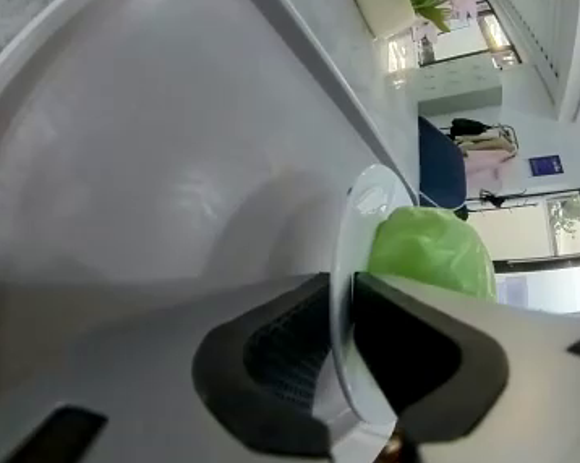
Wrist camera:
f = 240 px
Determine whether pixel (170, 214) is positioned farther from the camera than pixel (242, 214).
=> No.
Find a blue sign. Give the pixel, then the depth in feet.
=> (546, 165), 7.1 ft
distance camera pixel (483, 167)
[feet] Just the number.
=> 8.4
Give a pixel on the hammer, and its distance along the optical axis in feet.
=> No hammer in this image.
